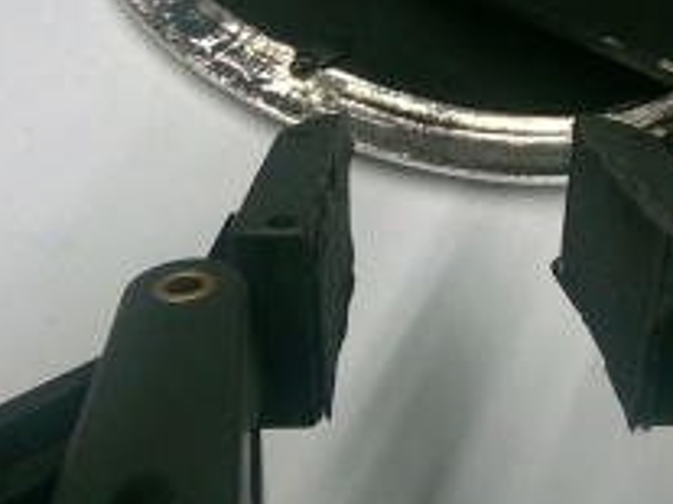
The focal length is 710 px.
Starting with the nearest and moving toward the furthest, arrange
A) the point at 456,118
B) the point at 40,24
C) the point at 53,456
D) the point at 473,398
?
the point at 53,456, the point at 473,398, the point at 456,118, the point at 40,24

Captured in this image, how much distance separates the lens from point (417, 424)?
0.127 metres

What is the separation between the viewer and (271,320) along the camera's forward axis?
0.267 ft

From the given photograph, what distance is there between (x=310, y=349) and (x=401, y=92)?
88 mm

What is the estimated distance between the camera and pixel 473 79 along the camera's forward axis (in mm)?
157

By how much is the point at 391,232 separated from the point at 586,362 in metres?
0.047

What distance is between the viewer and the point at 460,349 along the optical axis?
13.4 cm

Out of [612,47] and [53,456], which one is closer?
[53,456]

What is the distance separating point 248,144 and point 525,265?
6.5 cm

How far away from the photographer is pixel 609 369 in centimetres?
8.9

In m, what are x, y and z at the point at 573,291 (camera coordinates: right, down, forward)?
(0.034, 0.006, 0.100)

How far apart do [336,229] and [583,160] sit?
0.036 metres

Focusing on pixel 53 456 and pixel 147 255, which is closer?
pixel 53 456

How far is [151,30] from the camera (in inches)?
6.74

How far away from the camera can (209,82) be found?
166mm

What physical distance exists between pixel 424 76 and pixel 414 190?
27mm

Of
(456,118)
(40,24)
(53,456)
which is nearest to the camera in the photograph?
(53,456)

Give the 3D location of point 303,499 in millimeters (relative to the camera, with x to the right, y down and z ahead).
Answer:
(-5, 41, 122)

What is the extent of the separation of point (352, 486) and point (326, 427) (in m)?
0.011

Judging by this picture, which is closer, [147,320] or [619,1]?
[147,320]

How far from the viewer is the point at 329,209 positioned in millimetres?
90

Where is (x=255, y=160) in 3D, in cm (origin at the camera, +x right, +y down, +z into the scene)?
(-1.7, -2.0, 15.5)

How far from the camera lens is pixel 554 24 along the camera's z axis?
0.147 meters
